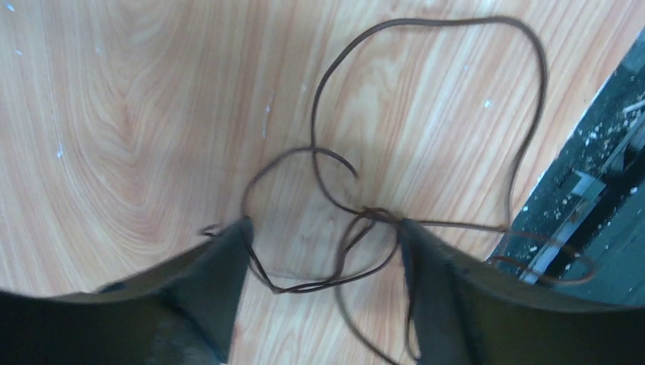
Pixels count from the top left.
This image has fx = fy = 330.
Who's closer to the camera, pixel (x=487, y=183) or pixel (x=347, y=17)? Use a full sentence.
When pixel (x=487, y=183) and pixel (x=347, y=17) are compared by distance to the camera, the closer is pixel (x=347, y=17).
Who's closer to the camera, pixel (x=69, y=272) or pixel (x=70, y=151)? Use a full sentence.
When pixel (x=69, y=272) and pixel (x=70, y=151) are compared by distance to the camera, the closer is pixel (x=70, y=151).
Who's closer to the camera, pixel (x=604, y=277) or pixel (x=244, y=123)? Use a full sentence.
When pixel (x=604, y=277) and pixel (x=244, y=123) are compared by distance to the camera, the closer is pixel (x=244, y=123).
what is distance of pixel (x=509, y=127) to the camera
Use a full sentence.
From the lens, pixel (x=509, y=127) is about 12.8 cm away.
